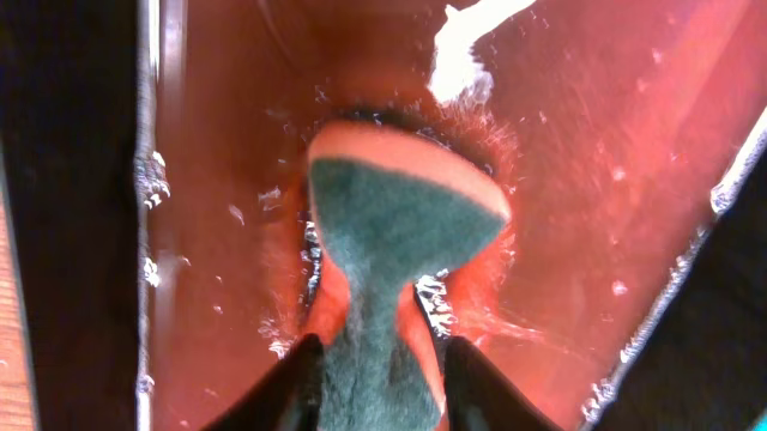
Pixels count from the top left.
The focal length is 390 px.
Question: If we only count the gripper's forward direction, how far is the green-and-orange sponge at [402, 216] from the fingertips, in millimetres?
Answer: 7

